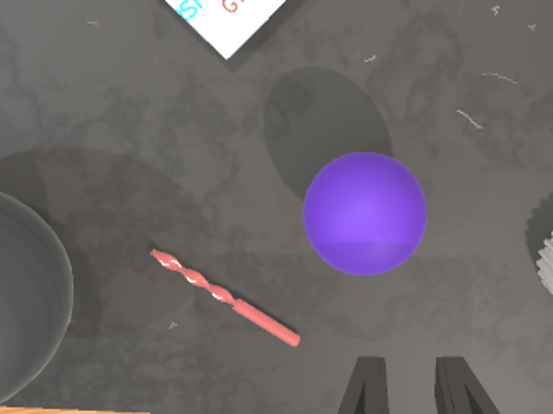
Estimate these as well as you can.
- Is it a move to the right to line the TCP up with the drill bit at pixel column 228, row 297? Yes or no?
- No
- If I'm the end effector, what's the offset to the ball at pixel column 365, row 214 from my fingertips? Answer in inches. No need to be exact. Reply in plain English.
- 0 inches to the left, 0 inches up and 3 inches forward, relative to the hand.
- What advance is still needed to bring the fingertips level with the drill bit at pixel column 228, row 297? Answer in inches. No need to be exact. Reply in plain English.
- Around 4 inches forward.
